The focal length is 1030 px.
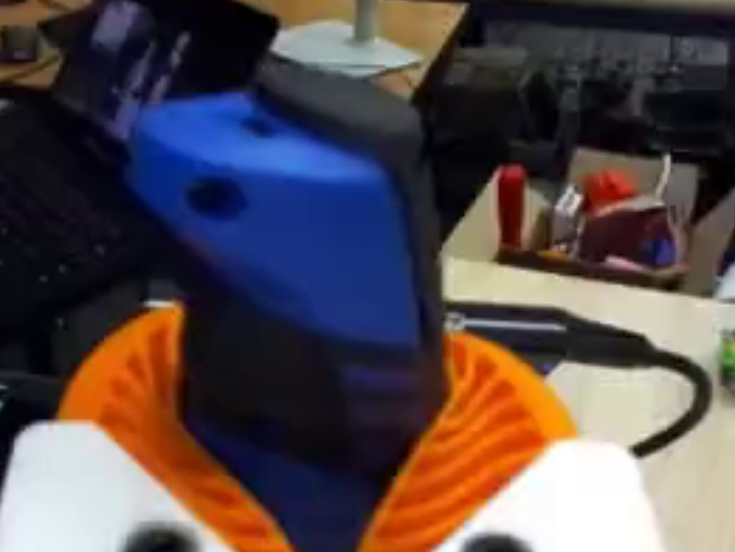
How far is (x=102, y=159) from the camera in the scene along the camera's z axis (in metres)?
1.052

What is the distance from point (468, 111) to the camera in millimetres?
2750

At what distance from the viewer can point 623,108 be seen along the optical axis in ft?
9.744

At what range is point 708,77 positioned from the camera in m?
3.179

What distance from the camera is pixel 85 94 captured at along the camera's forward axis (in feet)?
3.558

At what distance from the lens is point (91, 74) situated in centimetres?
108.4

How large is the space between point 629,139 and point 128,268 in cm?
215.1

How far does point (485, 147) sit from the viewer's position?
2.788 metres

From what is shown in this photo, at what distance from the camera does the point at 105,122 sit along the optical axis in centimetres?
105.2

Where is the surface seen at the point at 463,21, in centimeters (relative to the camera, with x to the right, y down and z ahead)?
(17.6, -47.7, 193.6)

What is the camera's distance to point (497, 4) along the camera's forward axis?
213.7 cm

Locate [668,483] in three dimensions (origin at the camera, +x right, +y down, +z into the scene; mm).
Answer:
(196, 135, 689)

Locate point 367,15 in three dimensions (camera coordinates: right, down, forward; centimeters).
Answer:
(-0.2, -42.9, 169.6)
